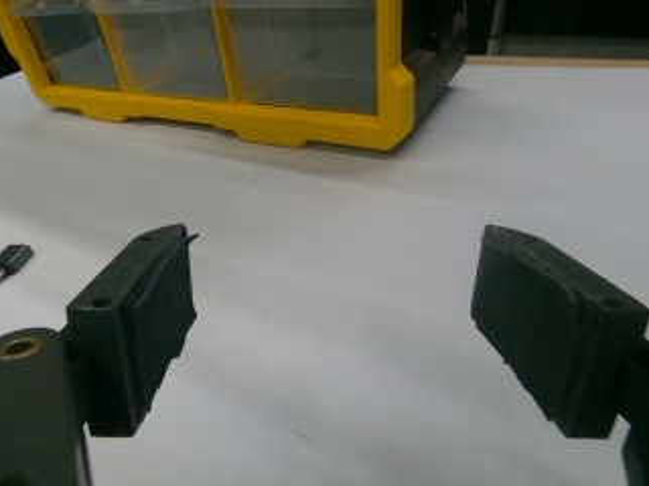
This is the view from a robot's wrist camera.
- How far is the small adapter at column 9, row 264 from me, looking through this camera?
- 22.6 centimetres, roughly.
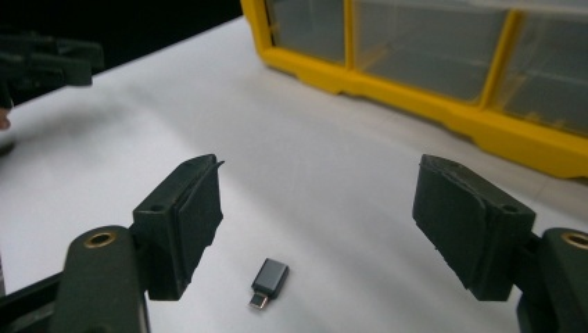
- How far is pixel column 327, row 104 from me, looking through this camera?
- 29.6 centimetres, roughly.
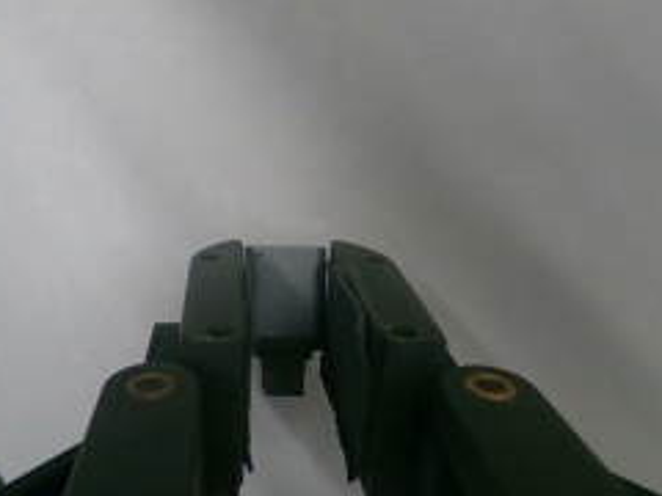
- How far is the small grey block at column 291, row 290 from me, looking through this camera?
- 10.0 centimetres, roughly.
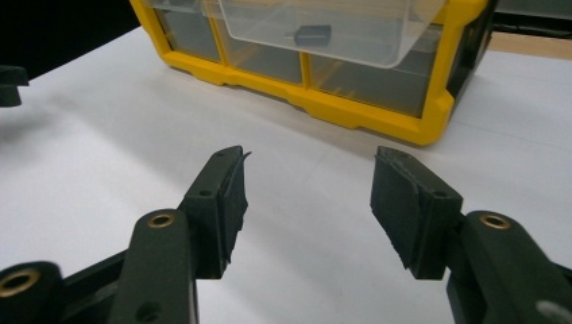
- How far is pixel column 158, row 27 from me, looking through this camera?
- 40.1 centimetres, roughly.
